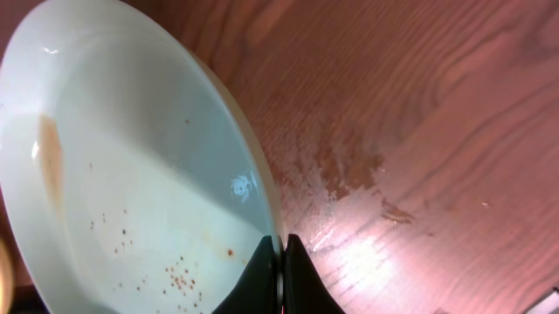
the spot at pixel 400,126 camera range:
29.4cm
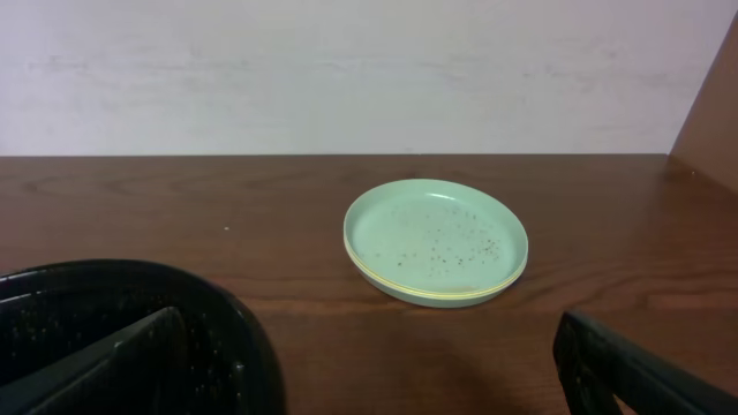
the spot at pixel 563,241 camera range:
41.7cm
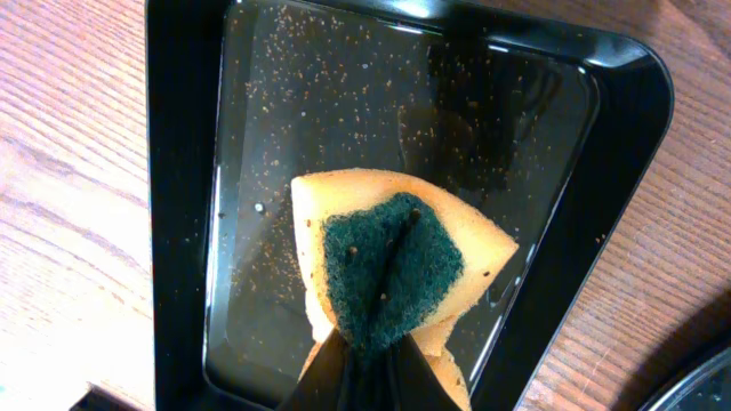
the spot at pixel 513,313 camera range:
19.4cm
